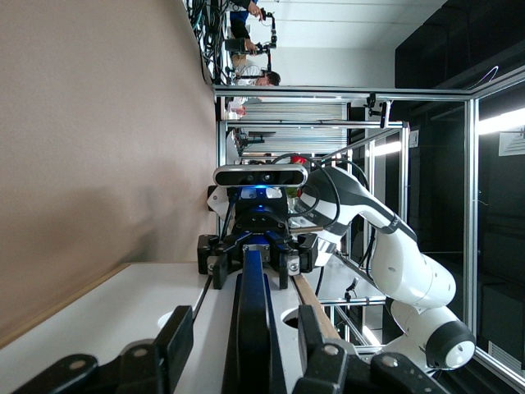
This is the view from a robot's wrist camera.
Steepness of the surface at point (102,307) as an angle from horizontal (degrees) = 87°
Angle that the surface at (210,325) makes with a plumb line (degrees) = 0°
